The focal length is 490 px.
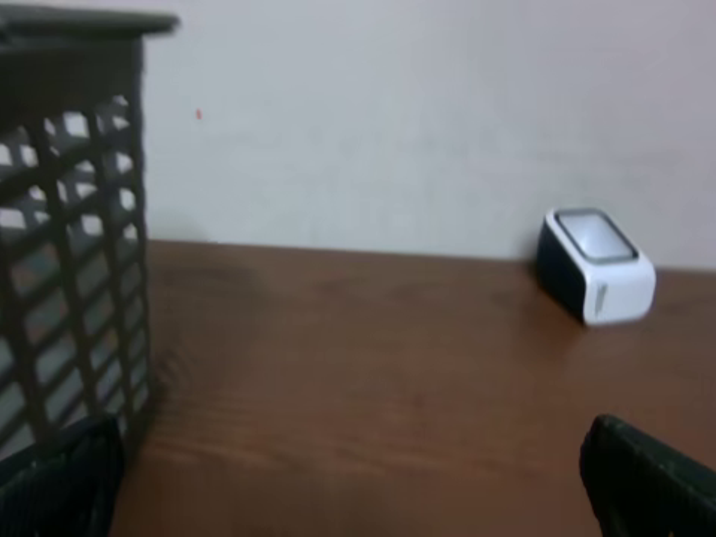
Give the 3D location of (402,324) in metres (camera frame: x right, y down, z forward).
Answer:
(0.045, 0.058, 0.506)

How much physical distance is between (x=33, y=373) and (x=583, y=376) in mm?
427

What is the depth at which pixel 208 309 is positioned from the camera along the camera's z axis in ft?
1.690

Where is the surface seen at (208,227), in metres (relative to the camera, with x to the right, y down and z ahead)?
(-0.203, -0.055, 0.651)

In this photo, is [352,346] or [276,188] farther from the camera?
[276,188]

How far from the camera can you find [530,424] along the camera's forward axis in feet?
1.278

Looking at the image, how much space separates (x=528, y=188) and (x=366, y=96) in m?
0.230

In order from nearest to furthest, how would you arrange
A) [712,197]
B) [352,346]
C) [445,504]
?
[445,504] → [352,346] → [712,197]

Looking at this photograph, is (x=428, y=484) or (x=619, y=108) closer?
(x=428, y=484)

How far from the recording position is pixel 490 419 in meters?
0.392

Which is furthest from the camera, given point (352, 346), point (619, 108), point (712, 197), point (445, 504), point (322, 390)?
point (712, 197)

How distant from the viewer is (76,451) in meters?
0.083

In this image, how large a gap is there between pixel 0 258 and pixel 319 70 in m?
0.453

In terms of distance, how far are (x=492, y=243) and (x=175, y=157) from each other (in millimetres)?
424

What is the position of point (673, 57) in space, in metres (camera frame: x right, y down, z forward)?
(0.345, -0.231, 0.532)

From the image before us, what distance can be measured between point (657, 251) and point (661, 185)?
0.090m

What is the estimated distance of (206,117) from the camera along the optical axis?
0.585m

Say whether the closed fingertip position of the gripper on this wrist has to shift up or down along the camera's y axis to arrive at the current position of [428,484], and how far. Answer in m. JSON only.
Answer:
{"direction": "down", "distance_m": 0.115}

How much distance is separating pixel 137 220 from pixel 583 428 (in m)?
0.362

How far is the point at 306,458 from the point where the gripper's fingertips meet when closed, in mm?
276

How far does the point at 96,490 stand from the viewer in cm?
8.9

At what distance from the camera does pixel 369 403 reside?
1.322 feet

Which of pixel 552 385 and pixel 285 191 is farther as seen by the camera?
pixel 285 191

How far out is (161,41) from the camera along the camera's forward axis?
1.809 ft

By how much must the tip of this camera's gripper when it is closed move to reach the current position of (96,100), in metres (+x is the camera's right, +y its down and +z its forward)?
(-0.111, -0.107, 0.112)

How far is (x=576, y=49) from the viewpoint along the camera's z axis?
533 millimetres

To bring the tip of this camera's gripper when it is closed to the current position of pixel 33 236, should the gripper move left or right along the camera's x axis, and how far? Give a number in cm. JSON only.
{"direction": "left", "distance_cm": 12.5}
